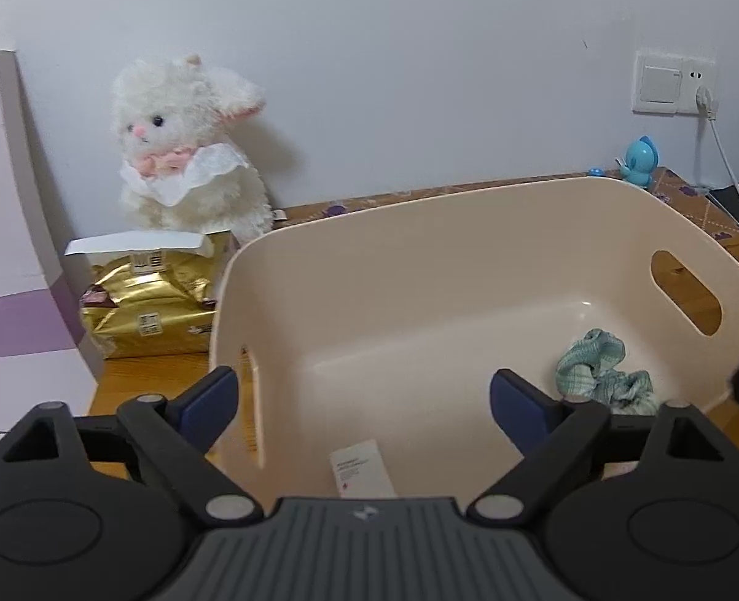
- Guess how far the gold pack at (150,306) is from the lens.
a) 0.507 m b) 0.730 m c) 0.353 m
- c)
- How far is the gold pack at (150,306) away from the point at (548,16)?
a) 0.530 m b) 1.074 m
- a)
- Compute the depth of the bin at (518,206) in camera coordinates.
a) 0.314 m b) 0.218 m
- a)
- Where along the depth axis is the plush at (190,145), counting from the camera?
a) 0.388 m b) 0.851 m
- a)
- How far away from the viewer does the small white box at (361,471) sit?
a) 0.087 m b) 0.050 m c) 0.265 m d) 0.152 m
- c)
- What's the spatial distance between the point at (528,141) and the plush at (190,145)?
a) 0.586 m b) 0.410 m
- b)
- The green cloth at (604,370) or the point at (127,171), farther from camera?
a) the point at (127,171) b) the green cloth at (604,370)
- a)
